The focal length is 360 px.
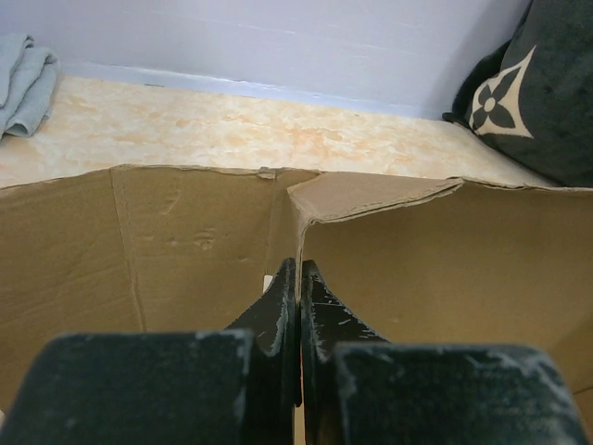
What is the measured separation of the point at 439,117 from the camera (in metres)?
0.615

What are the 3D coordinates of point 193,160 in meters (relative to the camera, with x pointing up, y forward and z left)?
(0.072, 0.417, 0.125)

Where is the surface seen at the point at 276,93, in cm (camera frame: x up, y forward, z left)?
(20.2, 56.2, 3.8)

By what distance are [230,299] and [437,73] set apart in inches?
21.61

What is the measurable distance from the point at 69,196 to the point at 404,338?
18.8 centimetres

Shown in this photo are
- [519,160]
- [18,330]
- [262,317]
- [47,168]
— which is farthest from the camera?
[519,160]

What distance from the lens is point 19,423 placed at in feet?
0.097

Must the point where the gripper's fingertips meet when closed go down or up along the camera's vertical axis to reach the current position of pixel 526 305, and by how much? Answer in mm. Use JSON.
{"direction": "down", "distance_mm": 30}

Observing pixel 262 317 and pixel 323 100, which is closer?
pixel 262 317

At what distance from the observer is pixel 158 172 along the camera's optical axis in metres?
0.147

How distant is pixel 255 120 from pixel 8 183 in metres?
0.286

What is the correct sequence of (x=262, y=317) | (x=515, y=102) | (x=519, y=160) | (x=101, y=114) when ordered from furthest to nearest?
(x=519, y=160) → (x=515, y=102) → (x=101, y=114) → (x=262, y=317)

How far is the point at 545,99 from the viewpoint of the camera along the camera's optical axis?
17.72 inches

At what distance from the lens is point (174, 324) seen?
0.192 metres

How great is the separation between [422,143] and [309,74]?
0.674 ft

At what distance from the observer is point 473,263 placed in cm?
19.4

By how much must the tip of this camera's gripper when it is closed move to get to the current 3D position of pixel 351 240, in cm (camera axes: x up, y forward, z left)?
(1.1, 2.7, -2.4)

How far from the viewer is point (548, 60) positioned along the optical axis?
0.441 m

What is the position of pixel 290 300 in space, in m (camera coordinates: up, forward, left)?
(-0.021, 0.100, 0.003)

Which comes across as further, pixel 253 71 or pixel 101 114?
pixel 253 71

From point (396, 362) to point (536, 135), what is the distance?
553 millimetres

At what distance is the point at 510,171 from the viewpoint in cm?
53.1

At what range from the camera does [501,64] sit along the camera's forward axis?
1.698 feet

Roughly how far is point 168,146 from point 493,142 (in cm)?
47.0

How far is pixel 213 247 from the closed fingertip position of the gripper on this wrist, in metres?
0.049

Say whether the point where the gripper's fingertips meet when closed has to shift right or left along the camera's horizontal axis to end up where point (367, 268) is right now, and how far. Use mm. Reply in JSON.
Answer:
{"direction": "right", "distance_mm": 33}

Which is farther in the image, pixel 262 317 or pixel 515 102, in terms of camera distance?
pixel 515 102
